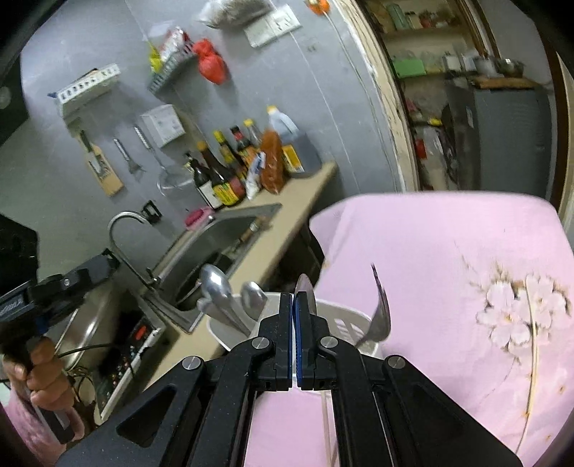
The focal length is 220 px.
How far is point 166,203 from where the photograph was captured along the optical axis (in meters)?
0.75

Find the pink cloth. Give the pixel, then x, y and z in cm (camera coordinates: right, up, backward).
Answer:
[448, 251], at (25.1, -1.5, -28.0)

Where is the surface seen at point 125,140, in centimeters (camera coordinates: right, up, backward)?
(-60.0, 37.2, -58.2)

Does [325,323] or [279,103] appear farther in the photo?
[279,103]

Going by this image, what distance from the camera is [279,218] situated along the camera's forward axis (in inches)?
22.17

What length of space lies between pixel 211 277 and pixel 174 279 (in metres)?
0.50

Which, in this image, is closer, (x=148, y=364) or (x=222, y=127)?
(x=148, y=364)

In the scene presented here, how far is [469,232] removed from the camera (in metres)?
0.28

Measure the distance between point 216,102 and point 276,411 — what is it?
3.053 ft

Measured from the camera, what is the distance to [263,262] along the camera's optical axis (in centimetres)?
46.2

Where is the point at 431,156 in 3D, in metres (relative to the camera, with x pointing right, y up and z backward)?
(0.974, 0.582, -1.191)

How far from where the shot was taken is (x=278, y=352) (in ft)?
0.25

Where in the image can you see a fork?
(381, 308)

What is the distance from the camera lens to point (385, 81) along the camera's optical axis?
438 millimetres

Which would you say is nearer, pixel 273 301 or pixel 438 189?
pixel 273 301

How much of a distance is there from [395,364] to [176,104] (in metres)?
1.05

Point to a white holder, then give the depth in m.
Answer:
(344, 323), 0.179 m

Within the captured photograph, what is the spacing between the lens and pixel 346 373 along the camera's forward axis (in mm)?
62

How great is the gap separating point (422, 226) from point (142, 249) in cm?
83.9

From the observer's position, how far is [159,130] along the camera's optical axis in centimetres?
63.1
